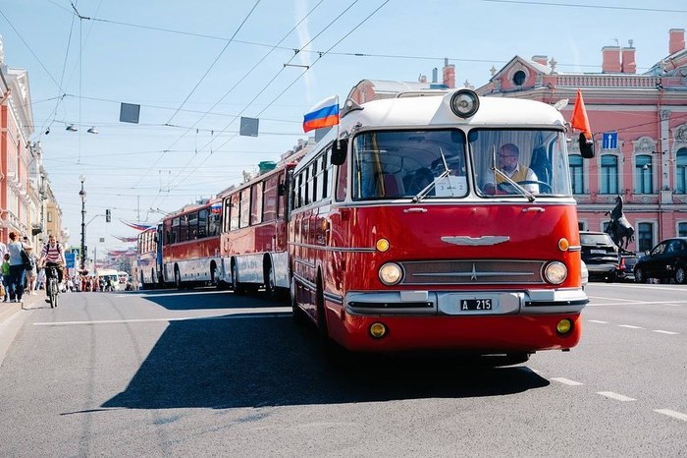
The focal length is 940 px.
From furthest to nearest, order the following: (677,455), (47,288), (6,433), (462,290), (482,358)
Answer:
(47,288)
(482,358)
(462,290)
(6,433)
(677,455)

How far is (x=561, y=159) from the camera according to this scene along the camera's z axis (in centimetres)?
875

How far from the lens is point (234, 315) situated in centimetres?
1636

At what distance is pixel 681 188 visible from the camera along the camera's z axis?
58.5 meters

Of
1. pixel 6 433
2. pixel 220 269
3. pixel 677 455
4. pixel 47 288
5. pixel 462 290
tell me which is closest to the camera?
pixel 677 455

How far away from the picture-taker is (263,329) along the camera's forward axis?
1357cm

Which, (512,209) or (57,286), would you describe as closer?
(512,209)

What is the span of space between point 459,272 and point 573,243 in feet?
3.68

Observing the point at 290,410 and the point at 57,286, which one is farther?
the point at 57,286

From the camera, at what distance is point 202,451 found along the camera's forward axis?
6.09 m

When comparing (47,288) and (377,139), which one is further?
(47,288)

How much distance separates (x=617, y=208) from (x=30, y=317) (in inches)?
1277

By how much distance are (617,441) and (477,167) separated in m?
3.13

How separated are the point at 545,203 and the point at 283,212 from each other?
38.0 ft

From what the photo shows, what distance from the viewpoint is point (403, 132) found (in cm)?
859

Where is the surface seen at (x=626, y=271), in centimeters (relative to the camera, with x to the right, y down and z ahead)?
(1158, 175, 3853)

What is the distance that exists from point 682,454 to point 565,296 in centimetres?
254

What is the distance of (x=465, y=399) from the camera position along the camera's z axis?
7809mm

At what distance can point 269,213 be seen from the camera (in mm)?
20703

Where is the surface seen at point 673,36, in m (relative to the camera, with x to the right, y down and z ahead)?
(21.86, -12.70, 62.38)

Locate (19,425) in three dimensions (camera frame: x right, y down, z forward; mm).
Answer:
(-2446, 1476, 7105)

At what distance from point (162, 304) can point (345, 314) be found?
1330 cm

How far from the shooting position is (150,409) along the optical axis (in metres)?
7.62
